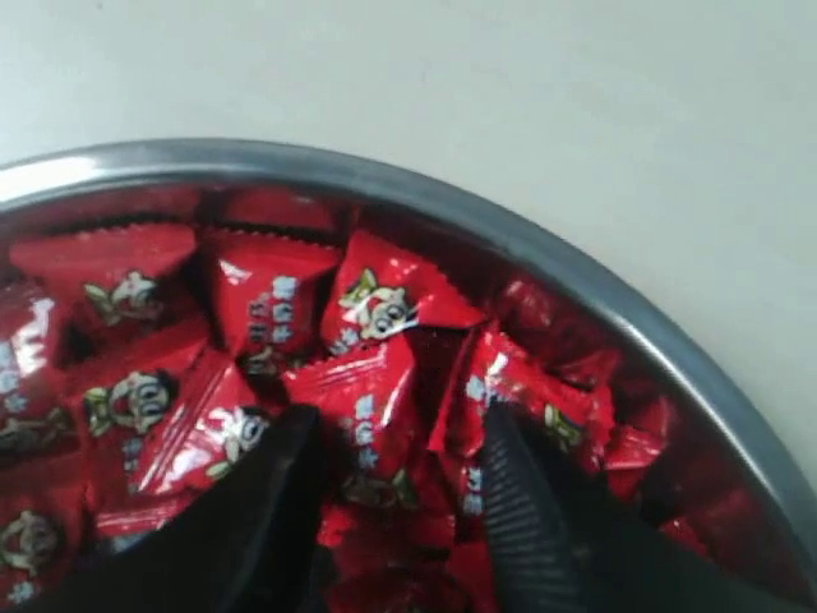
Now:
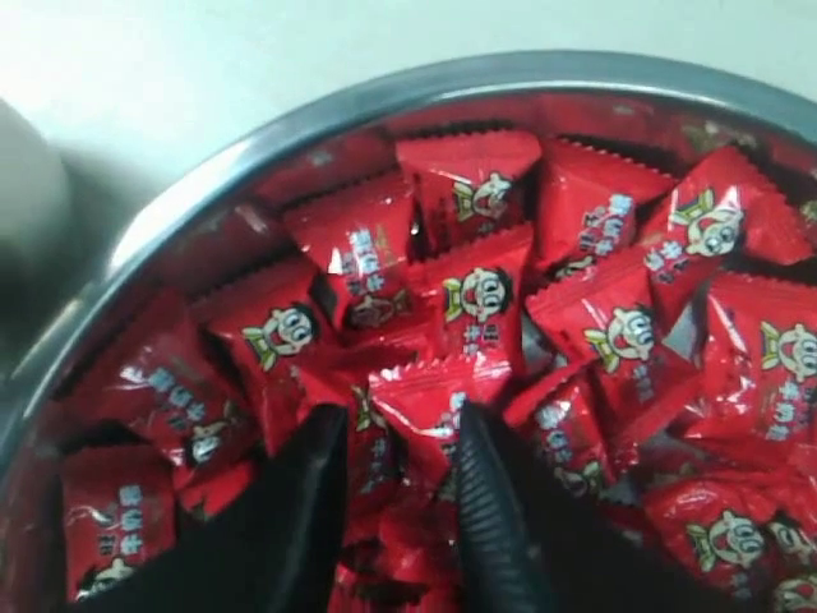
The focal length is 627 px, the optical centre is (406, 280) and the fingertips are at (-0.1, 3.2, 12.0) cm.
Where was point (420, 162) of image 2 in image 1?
[40, 266]
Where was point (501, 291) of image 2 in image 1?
[163, 397]
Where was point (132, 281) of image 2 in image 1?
out of view
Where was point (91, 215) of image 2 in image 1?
out of view
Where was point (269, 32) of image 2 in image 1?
out of view
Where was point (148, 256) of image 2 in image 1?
out of view
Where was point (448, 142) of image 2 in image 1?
[75, 241]
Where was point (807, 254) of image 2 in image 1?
[481, 315]
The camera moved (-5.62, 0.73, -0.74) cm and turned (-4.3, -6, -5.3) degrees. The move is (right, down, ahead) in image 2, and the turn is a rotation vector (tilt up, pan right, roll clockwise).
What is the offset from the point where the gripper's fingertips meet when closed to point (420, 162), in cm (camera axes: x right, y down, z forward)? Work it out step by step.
In image 1: (40, 266)
Lens distortion: small
Without the rotation = (40, 266) rotated by (4.3, 6, 5.3) degrees = (126, 191)
Disparity in x = 126 - 420 = -294 px
Pixels from centre = 126 - 406 = -280 px
Depth = (focal length * move right - pixels from centre * move ahead) / disparity = (627 * (-5.62) - (-280) * (-0.74)) / (-294) = (-3523.74 - 207.2) / (-294) = -3730.94 / (-294) = 12.7 cm
Right of the camera = (x - centre x) * depth / focal length = (420 - 406) * 12.7 / 627 = 0.3 cm
Down from the camera = (y - centre y) * depth / focal length = (162 - 280) * 12.7 / 627 = -2.4 cm
From the fingertips = (right, down, depth) - fingertips = (0.3, -2.4, 12.7) - (-0.1, 3.2, 12.0) = (0.4, -5.6, 0.7) cm
Between the fingers? no
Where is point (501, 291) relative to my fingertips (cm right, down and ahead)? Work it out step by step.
In image 1: (163, 397)
Lens distortion: small
Without the rotation = (163, 397) rotated by (4.3, 6, 5.3) degrees = (231, 327)
Disparity in x = 231 - 501 = -270 px
Pixels from centre = 231 - 406 = -175 px
Depth = (focal length * move right - pixels from centre * move ahead) / disparity = (627 * (-5.62) - (-175) * (-0.74)) / (-270) = (-3523.74 - 129.5) / (-270) = -3653.24 / (-270) = 13.5 cm
Right of the camera = (x - centre x) * depth / focal length = (501 - 406) * 13.5 / 627 = 2.0 cm
Down from the camera = (y - centre y) * depth / focal length = (291 - 280) * 13.5 / 627 = 0.2 cm
From the fingertips = (right, down, depth) - fingertips = (2.0, 0.2, 13.5) - (-0.1, 3.2, 12.0) = (2.1, -3.0, 1.5) cm
Between the fingers? no
